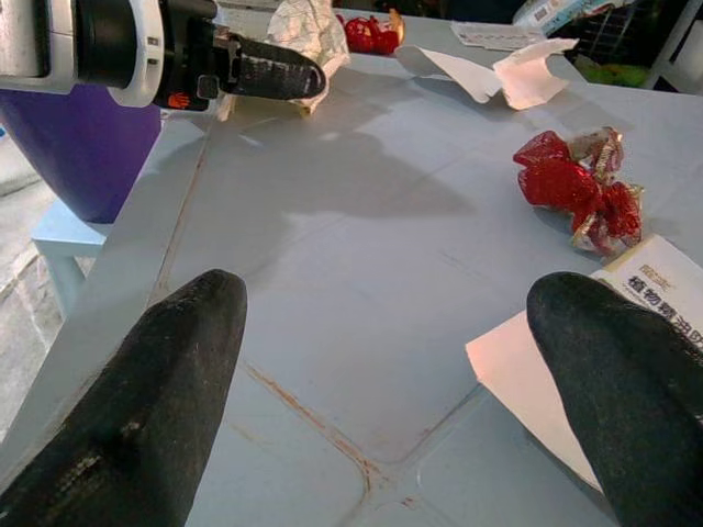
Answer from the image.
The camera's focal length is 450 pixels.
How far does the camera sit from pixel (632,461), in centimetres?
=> 7 cm
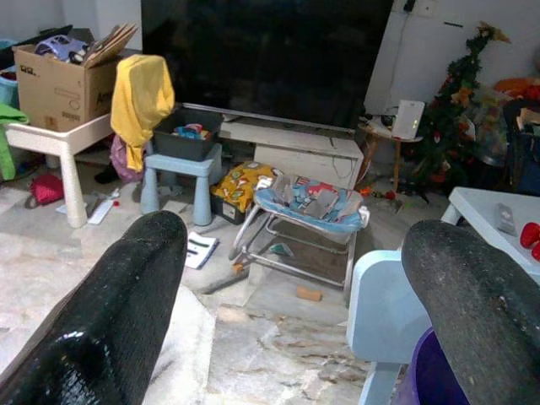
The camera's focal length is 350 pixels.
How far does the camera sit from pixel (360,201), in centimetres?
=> 134 cm
